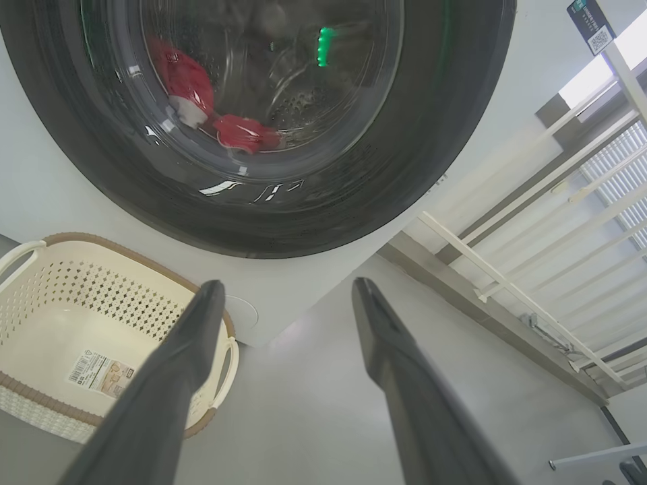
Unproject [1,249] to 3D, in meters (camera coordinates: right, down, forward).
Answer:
(-0.528, 0.013, 0.472)

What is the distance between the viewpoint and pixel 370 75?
0.381 m

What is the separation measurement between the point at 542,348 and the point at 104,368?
2022 millimetres

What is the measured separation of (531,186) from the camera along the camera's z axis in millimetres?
1453

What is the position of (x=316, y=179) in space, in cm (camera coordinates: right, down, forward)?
(-1.0, -7.8, 41.5)

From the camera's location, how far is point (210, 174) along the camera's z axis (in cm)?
40.9

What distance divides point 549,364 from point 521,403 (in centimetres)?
55.8

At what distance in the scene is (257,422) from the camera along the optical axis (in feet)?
1.958

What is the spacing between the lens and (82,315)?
488mm

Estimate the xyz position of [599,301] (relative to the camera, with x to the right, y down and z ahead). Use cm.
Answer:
(138.2, 29.7, 177.3)

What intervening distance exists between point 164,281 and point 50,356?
7.35 inches

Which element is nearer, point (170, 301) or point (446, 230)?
point (170, 301)

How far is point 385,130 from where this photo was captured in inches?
15.20

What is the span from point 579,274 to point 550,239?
279 millimetres

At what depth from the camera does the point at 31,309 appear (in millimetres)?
424

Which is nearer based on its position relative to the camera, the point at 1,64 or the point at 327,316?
the point at 1,64

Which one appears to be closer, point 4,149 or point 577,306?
point 4,149

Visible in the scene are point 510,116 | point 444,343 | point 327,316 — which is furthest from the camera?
point 444,343

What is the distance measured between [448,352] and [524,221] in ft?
2.268

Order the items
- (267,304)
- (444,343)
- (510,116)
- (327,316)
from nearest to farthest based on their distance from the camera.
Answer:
(510,116)
(267,304)
(327,316)
(444,343)

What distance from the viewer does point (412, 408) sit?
68mm

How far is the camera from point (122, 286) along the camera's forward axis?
0.492 m

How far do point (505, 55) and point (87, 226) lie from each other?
1.855 ft
